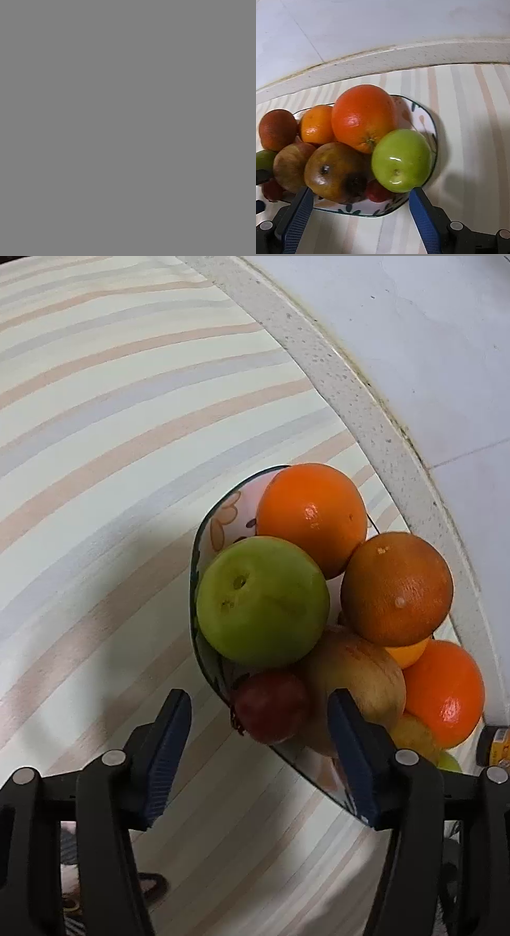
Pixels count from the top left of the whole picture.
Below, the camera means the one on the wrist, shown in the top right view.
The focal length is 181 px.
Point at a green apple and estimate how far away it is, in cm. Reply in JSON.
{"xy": [401, 159], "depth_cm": 13.6}
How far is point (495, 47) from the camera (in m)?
0.20
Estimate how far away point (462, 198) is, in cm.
15.8
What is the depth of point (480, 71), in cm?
22.4
